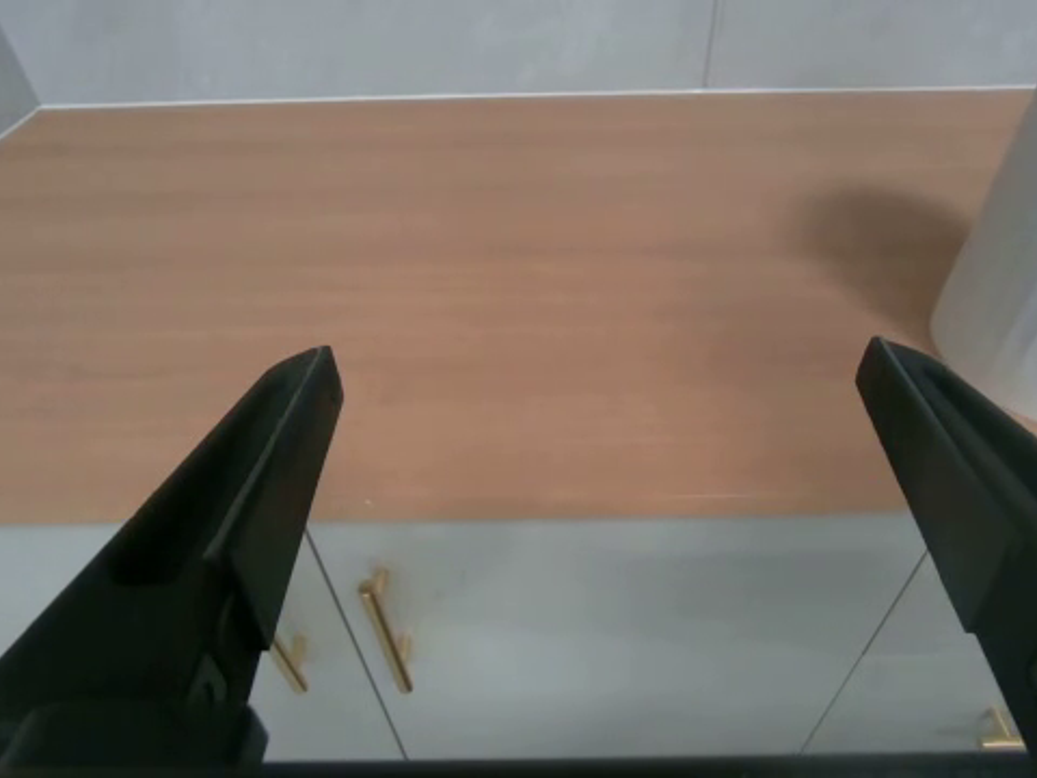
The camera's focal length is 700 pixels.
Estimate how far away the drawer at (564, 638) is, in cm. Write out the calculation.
Physical size ≈ 37.9 cm
Edge pixels: (359, 643), (871, 633)
Size in pixels = √((871 - 359)² + (643 - 633)²) = 512 px
Distance from the camera = focal length × physical size / size in pixels = 700 × 37.9 / 512 = 51.8 cm
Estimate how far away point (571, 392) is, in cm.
44.1
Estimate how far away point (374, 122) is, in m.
0.736
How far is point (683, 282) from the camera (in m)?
0.522
